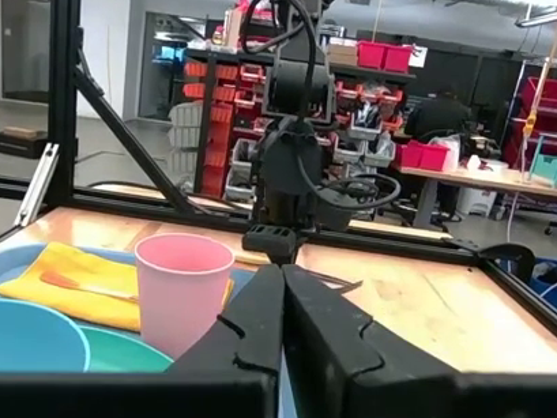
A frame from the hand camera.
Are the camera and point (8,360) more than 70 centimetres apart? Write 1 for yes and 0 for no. 0
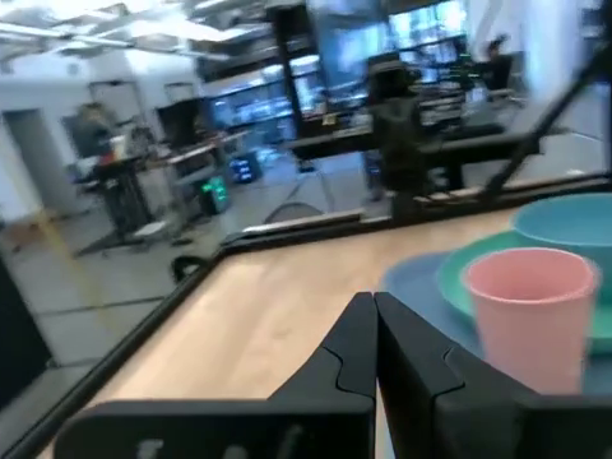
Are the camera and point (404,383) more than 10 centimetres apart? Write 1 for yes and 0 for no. 0
